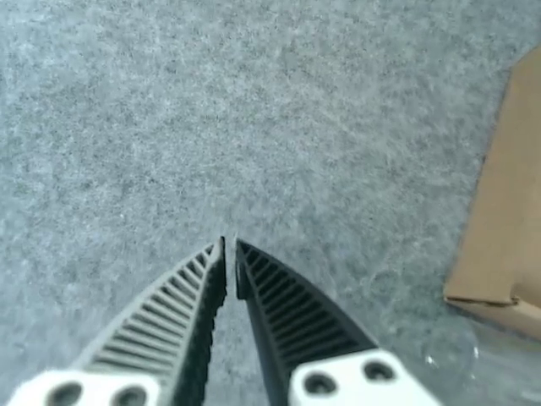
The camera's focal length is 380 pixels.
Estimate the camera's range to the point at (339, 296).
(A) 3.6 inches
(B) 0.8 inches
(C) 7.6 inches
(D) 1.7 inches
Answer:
(C)
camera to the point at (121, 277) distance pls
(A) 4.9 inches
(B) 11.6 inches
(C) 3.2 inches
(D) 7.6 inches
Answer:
(D)
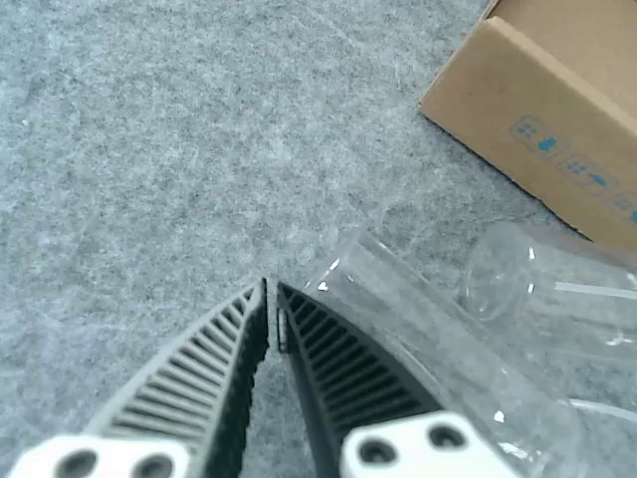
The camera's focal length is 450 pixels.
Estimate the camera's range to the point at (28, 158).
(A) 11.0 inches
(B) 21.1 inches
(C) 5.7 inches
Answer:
(C)
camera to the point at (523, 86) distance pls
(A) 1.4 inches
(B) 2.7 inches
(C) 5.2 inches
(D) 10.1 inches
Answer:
(C)
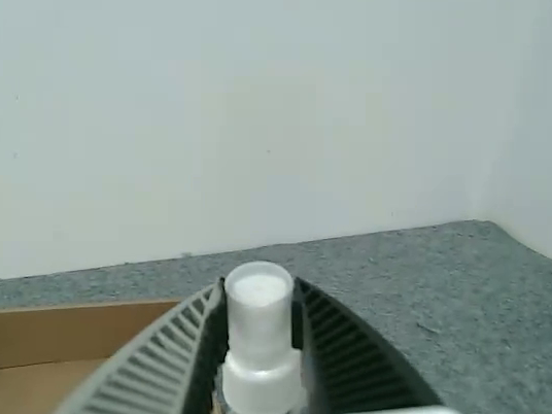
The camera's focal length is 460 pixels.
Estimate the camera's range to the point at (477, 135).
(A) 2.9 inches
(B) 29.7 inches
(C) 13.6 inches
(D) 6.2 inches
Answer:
(B)
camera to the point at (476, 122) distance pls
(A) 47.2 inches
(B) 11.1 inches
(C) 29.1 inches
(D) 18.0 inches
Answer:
(C)
